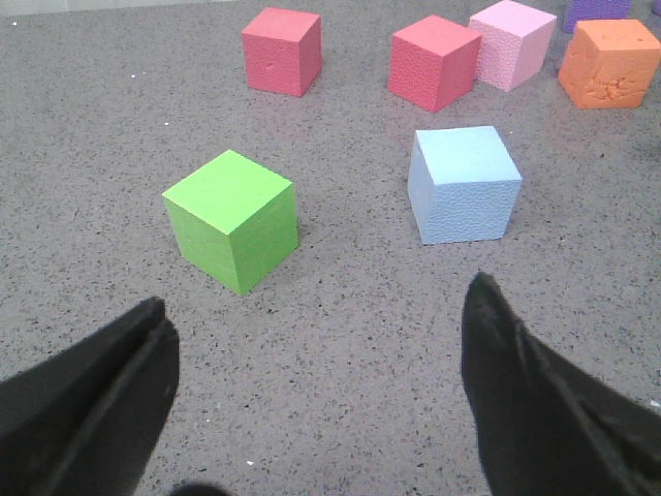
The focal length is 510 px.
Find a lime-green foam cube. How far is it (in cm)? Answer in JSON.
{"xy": [232, 209], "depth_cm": 31.2}
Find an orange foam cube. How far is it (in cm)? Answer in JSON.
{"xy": [614, 54], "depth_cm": 45.1}
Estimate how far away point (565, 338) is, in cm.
31.7
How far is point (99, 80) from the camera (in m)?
0.543
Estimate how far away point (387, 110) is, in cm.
49.8
